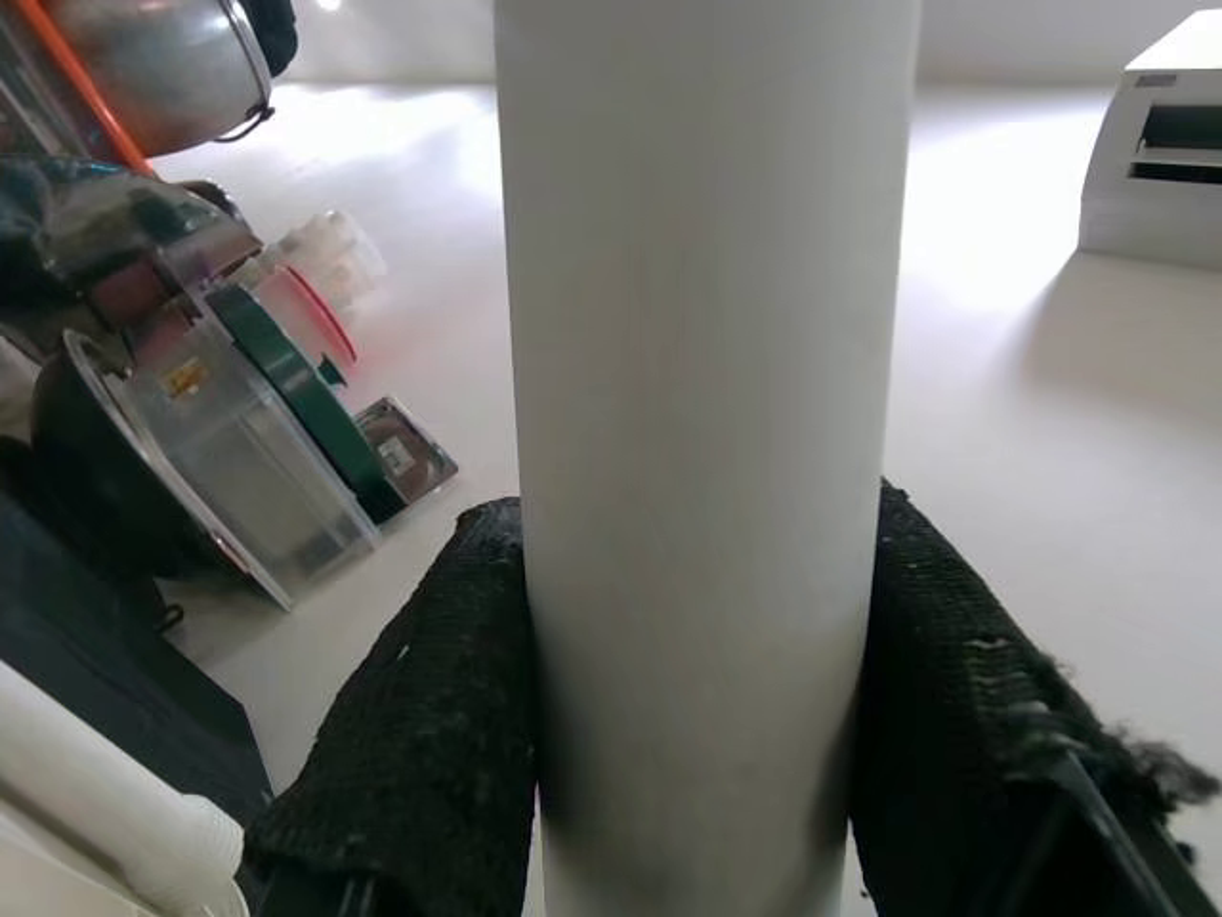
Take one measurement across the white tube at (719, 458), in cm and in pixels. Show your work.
Physical size ≈ 3.0 cm
Edges: (522, 458), (879, 458)
Size in the image = 879 - 522 = 357 px
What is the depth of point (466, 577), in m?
0.07
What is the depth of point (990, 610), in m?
0.07
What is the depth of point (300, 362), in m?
0.93
